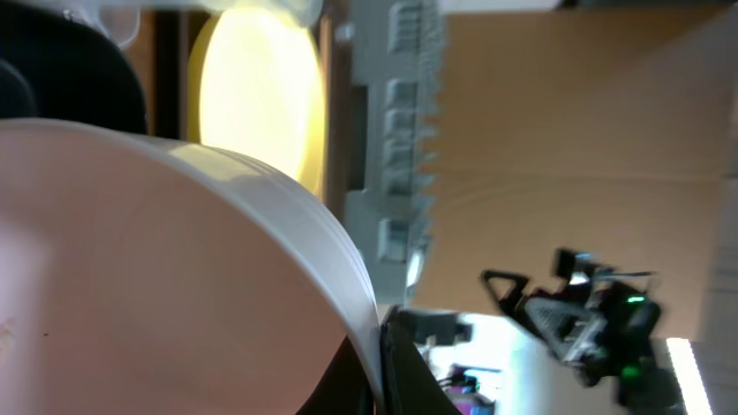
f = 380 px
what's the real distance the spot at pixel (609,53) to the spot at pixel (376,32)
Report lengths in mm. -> 725 mm.
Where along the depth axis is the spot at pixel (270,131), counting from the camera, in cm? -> 30.7 cm.
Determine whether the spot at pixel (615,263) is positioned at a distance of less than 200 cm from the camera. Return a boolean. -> True
